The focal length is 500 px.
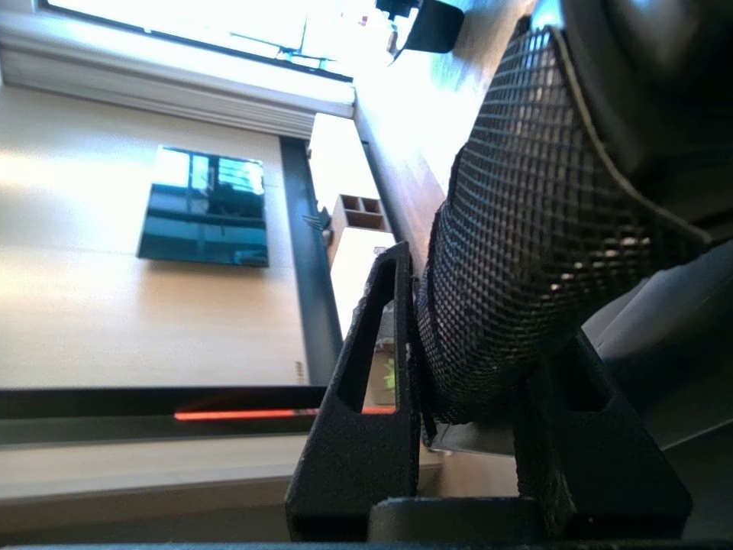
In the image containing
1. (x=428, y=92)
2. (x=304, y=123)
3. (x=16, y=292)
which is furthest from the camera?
(x=304, y=123)

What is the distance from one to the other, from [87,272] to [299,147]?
2223 millimetres

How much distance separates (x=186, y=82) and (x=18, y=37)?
41.50 inches

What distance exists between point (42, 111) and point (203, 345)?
2.29 m

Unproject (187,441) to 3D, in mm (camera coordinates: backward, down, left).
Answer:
(-2284, 748, 795)

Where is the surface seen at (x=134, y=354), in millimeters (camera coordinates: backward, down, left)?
(-2503, 384, 1117)

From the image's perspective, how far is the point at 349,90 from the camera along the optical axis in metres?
4.57

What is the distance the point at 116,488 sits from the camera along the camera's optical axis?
2.06m

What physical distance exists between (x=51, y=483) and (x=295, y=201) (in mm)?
2416

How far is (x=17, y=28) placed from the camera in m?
3.59

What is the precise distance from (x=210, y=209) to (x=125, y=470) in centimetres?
178.6

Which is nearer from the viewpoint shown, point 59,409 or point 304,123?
point 59,409

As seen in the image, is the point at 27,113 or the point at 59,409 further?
the point at 27,113

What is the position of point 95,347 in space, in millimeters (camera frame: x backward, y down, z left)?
(-2465, 343, 1278)

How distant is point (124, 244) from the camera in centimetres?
299.7

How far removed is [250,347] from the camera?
2.76 m

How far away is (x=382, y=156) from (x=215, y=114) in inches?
59.10

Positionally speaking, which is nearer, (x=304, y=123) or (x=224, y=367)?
(x=224, y=367)

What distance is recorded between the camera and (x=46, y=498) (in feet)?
6.50

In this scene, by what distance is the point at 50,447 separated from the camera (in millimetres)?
2124

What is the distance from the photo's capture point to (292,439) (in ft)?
8.00

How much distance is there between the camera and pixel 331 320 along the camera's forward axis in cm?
311.7

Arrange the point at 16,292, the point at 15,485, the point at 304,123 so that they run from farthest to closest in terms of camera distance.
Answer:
1. the point at 304,123
2. the point at 16,292
3. the point at 15,485
